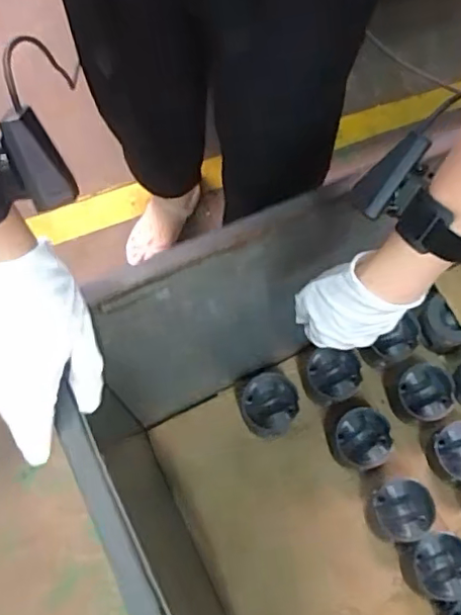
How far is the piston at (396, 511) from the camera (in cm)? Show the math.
Edges: (365, 512), (435, 512)
True size ≈ 10.7 cm
Size in pixels = 435 - 365 = 70 px
Focal length ≈ 590 px
Distance = focal length * true size / size in pixels = 590 * 10.7 / 70 = 90.2 cm
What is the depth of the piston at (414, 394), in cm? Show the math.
Edges: (384, 390), (453, 390)
True size ≈ 11.4 cm
Size in pixels = 453 - 384 = 69 px
Distance = focal length * true size / size in pixels = 590 * 11.4 / 69 = 97.5 cm
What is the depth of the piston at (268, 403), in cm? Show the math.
Edges: (268, 370), (268, 437)
True size ≈ 10.9 cm
Size in pixels = 437 - 370 = 67 px
Distance = focal length * true size / size in pixels = 590 * 10.9 / 67 = 96.0 cm
